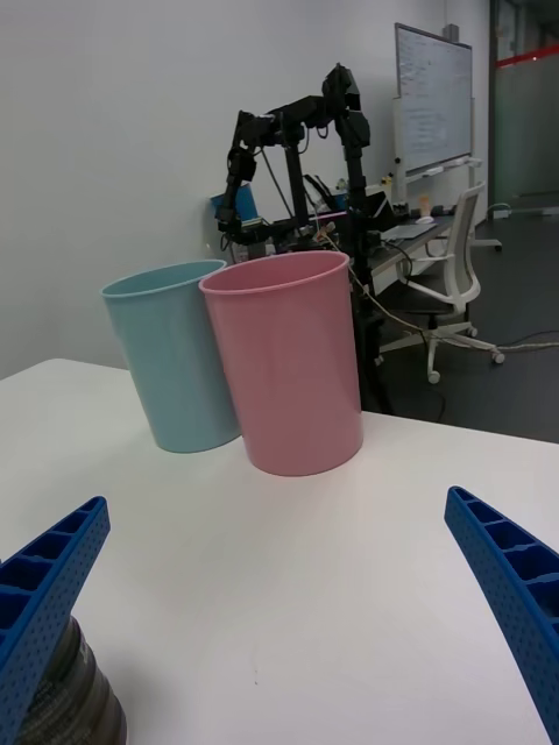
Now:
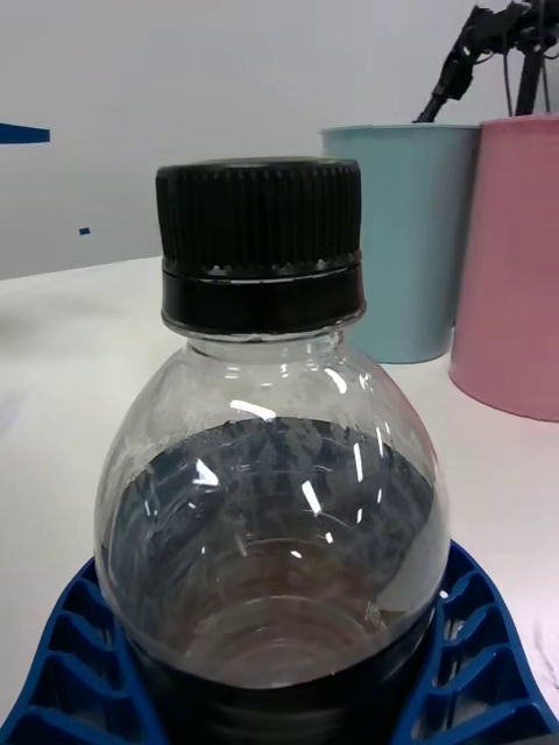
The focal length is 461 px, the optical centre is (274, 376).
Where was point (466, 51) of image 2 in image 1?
[243, 146]
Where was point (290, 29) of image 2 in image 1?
[105, 124]
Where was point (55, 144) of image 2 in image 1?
out of view
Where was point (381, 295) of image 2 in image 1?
[178, 405]
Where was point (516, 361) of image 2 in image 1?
[270, 442]
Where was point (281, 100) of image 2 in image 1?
[113, 186]
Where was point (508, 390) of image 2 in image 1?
[274, 461]
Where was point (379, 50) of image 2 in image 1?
[193, 123]
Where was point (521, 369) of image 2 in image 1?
[275, 446]
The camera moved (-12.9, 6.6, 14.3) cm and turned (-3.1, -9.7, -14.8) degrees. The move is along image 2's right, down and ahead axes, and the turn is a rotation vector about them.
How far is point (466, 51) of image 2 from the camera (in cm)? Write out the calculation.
In image 1: (243, 146)
Lens distortion: too large to triangulate
Estimated depth ≈ 91.2 cm
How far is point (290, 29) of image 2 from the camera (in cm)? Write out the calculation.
In image 1: (105, 124)
Lens distortion: too large to triangulate
Estimated depth ≈ 153.0 cm
